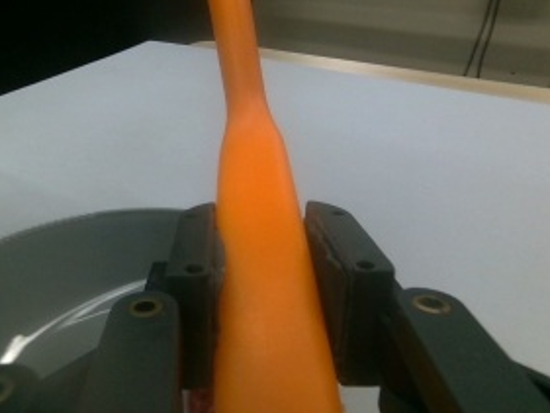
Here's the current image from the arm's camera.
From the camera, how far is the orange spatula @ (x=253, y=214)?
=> Close to 106 millimeters.
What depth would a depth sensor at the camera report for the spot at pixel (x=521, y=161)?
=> It's roughly 281 millimeters from the lens.
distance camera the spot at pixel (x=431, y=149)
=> It's 294 millimeters away.
